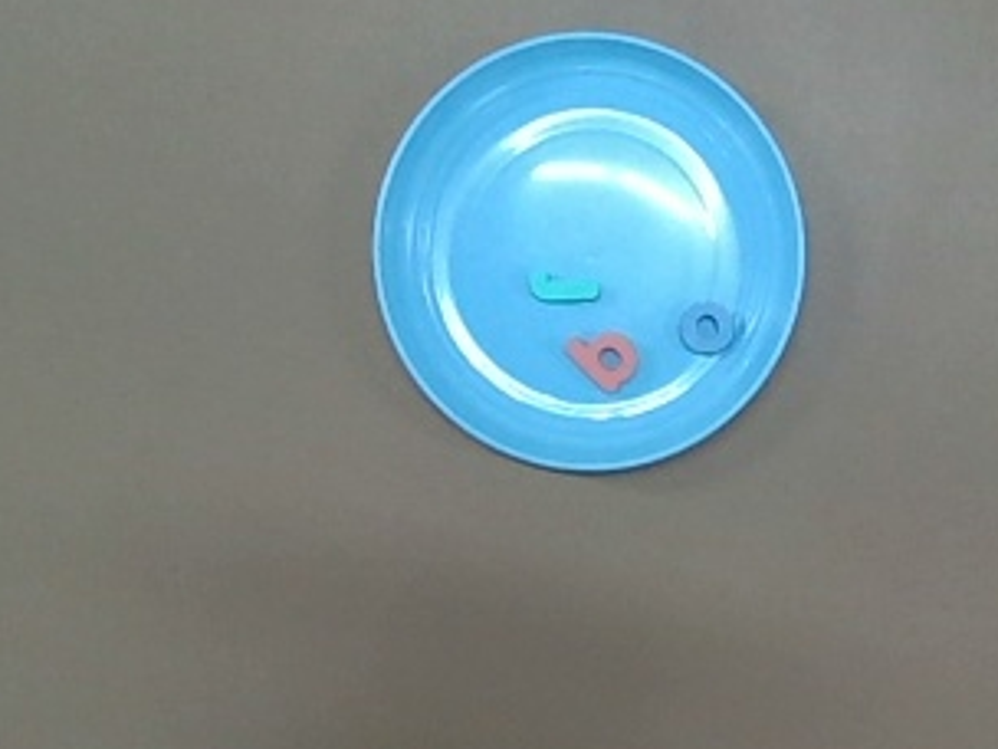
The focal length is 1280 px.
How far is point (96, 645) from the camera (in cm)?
63.5
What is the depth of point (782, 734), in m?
0.636
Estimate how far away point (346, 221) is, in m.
0.603
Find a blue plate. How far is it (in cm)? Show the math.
Position in the image: (592, 234)
Edge pixels: (589, 34), (589, 468)
Apparent size = 468 − 34 = 434 px
Actual size ≈ 19.7 cm
Depth = focal length × actual size ÷ apparent size = 1280 × 19.7 ÷ 434 = 58.1 cm
